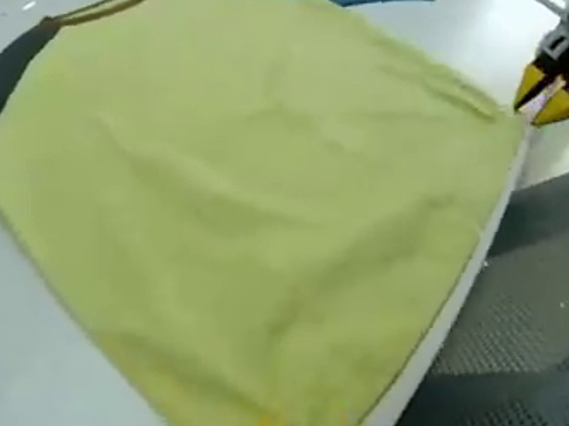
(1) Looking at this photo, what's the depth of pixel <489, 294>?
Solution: 17.5cm.
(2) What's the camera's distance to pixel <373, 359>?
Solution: 14.2cm.
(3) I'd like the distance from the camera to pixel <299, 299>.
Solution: 15.2cm.
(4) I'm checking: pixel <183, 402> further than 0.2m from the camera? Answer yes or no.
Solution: No.
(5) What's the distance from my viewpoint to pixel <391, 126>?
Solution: 23.7cm.
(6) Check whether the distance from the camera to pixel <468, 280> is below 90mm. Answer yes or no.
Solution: No.
